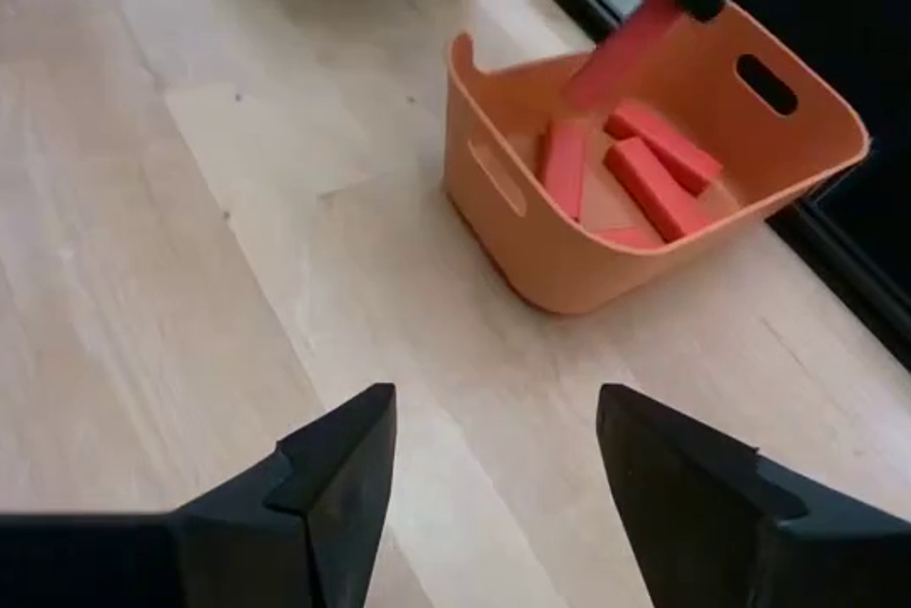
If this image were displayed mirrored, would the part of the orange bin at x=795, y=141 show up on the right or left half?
Left
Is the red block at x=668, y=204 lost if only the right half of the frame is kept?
No
